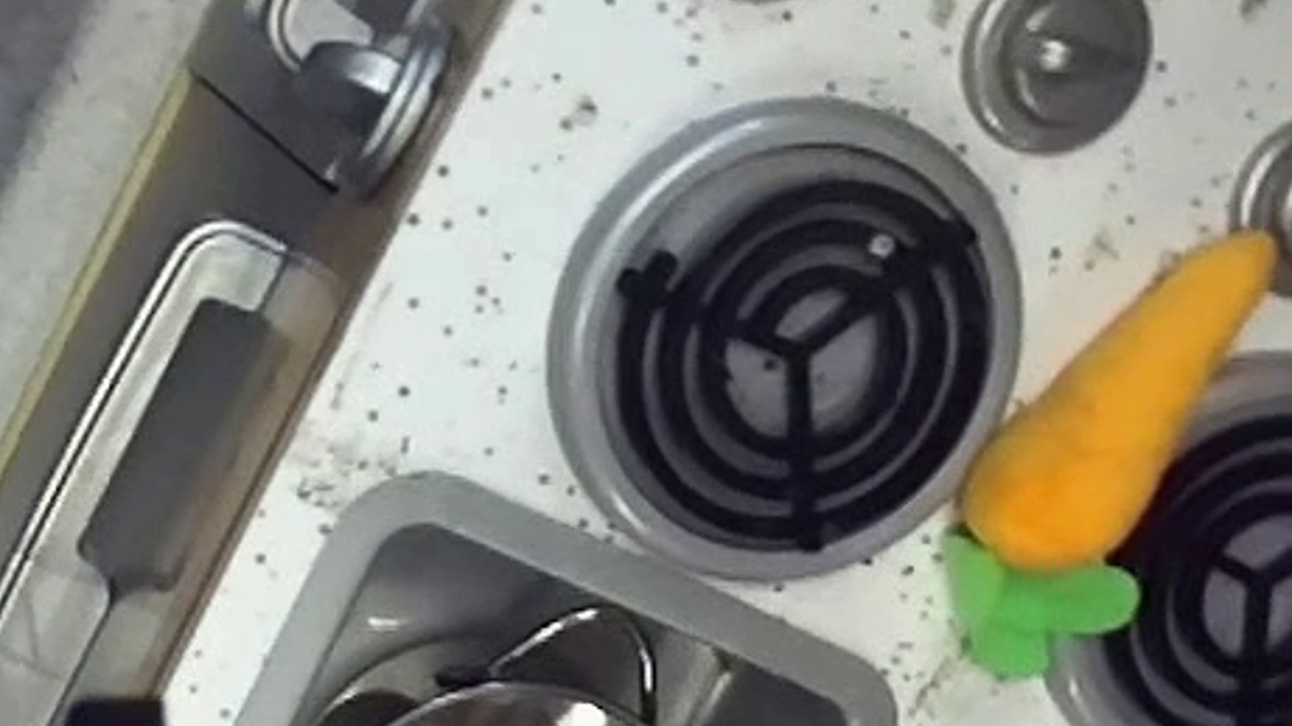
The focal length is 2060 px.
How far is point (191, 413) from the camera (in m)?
0.68
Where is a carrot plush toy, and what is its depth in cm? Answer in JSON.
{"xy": [1069, 469], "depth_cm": 56.8}
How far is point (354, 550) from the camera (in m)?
0.57
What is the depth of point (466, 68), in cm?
55.0
